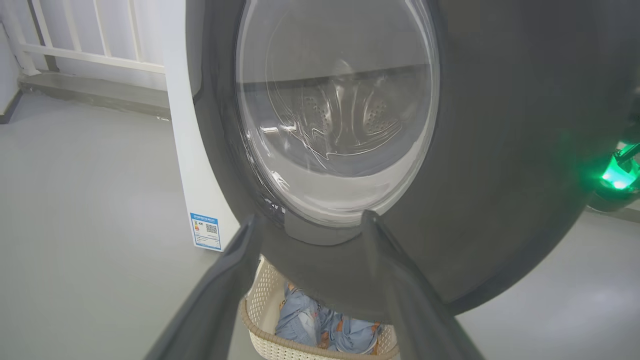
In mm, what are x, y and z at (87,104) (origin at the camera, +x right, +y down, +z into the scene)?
(-1333, -509, 1339)

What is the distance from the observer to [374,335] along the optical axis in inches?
17.83

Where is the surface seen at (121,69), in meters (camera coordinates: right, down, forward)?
(-1.184, -0.737, 1.401)

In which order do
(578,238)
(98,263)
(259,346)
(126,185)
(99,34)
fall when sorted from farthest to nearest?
(99,34) → (578,238) → (126,185) → (98,263) → (259,346)

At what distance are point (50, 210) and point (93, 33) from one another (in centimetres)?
113.5

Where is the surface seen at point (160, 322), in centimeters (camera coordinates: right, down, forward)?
(-32.8, 26.4, 49.1)

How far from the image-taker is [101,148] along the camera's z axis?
0.996 m

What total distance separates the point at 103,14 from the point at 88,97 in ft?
1.442

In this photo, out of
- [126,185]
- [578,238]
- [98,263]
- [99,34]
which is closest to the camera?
[98,263]

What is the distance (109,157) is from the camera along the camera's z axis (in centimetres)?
94.7

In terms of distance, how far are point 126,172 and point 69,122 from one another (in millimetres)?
619

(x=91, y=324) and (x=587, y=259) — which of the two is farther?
(x=587, y=259)

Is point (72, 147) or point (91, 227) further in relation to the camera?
point (72, 147)

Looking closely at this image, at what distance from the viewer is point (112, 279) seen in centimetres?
54.7

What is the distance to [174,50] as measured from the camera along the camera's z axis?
0.382 m

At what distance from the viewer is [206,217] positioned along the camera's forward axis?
574mm

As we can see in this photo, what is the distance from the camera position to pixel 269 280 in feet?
1.769

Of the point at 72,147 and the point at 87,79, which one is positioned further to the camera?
the point at 87,79

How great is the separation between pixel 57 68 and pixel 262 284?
2.047 m

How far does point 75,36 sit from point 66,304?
155.0cm

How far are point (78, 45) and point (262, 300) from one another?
1771mm

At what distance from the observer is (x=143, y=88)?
1.450 metres

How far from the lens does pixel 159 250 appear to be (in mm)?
635
